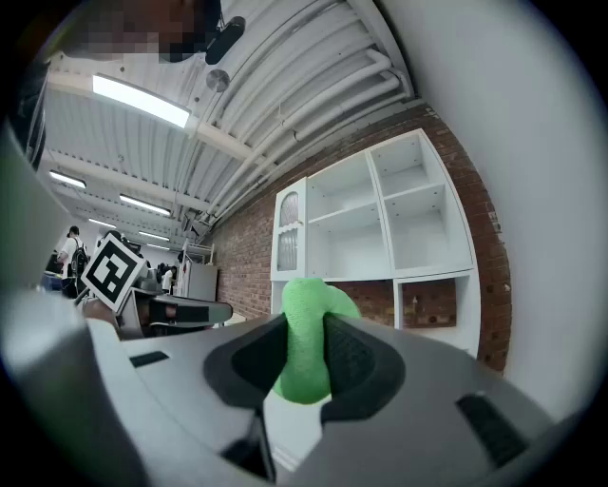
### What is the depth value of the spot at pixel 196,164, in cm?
Maybe 184.6 cm.

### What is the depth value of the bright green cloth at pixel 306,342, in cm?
Maybe 9.2 cm.

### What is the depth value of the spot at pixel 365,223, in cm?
Maybe 78.2 cm.

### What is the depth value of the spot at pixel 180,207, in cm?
Maybe 306.3 cm.

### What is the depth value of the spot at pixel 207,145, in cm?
Maybe 154.9 cm.

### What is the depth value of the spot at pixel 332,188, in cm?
Maybe 96.8 cm.

